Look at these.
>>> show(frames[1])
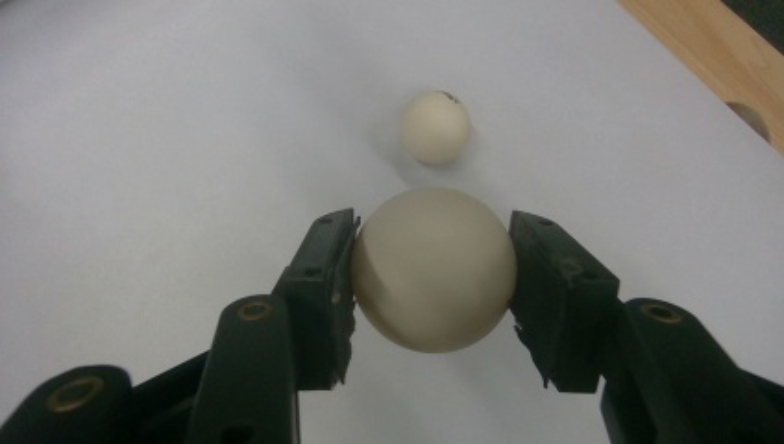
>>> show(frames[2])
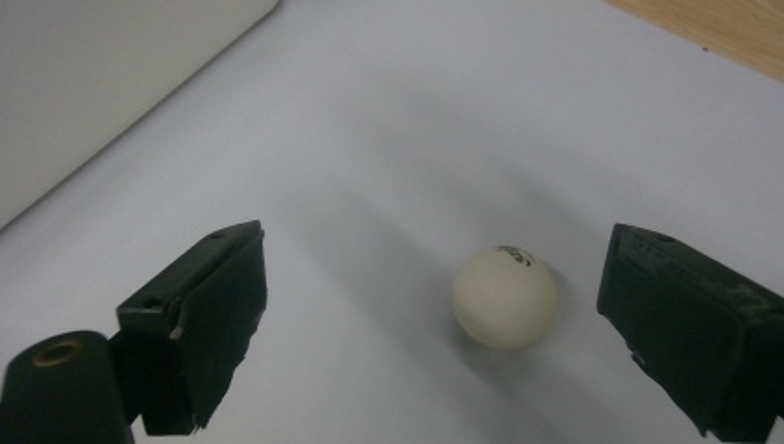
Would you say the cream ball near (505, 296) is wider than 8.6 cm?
no
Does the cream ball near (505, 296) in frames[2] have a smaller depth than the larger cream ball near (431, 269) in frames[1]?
no
